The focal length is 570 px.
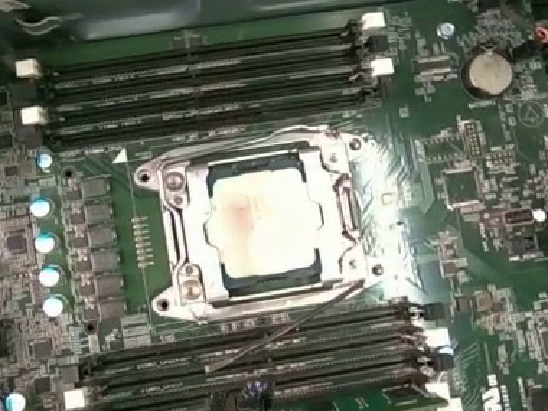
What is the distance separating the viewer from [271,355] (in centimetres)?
24.6

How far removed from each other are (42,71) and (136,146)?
1.97 inches

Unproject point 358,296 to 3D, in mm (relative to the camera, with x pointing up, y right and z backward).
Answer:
(-39, 36, -256)

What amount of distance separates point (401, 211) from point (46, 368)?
0.168m

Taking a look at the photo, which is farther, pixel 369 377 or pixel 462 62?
pixel 462 62

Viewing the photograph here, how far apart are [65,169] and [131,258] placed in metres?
0.048

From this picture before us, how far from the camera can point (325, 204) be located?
250 mm

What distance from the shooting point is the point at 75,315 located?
23.5 cm

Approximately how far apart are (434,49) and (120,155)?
0.151 meters

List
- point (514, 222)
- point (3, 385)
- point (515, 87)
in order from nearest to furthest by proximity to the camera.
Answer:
point (3, 385) → point (514, 222) → point (515, 87)

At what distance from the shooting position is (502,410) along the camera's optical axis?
0.265 meters

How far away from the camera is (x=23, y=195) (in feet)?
0.770

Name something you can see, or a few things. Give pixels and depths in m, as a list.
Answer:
- cpu [257, 232]: 0.243 m
- motherboard [492, 201]: 0.271 m

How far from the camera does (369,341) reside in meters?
0.253

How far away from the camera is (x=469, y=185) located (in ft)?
0.885

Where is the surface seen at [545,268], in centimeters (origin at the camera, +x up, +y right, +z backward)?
(-2.8, 12.1, -27.3)

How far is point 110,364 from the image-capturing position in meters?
0.231

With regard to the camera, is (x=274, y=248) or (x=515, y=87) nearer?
(x=274, y=248)
